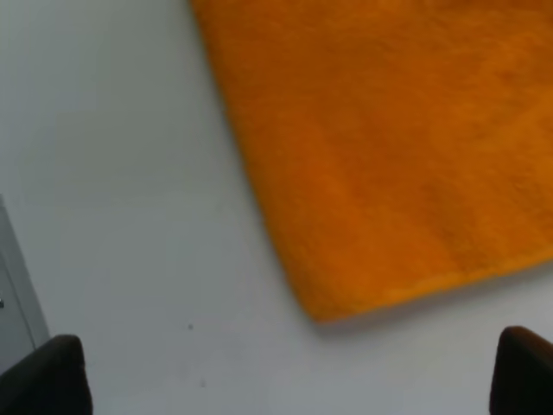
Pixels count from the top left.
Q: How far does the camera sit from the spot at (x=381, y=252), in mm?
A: 225 mm
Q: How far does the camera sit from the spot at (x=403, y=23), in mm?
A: 218 mm
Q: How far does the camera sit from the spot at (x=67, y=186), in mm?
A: 237 mm
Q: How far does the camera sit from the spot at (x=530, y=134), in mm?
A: 219 mm
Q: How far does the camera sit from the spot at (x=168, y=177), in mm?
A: 234 mm
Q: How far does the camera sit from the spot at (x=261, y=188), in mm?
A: 229 mm
